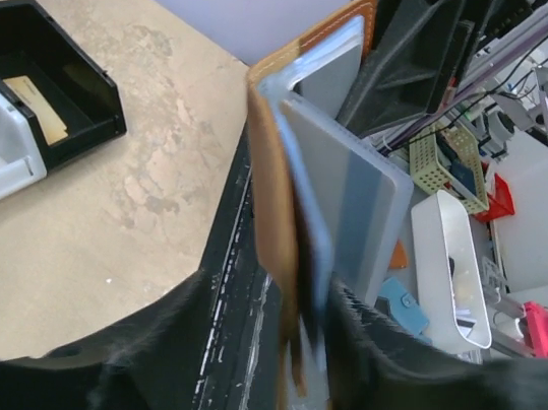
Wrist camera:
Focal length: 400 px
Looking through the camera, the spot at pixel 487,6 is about 7.7 inches away.
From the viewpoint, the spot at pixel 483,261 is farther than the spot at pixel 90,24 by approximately 83.3 inches.
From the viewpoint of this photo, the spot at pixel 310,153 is 5.3 inches away.
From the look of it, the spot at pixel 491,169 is 125.3 inches from the camera.
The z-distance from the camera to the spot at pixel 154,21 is 28.1 inches.
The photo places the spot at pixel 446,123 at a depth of 43.2 inches.
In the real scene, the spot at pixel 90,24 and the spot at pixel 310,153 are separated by 24.7 inches, point to point.
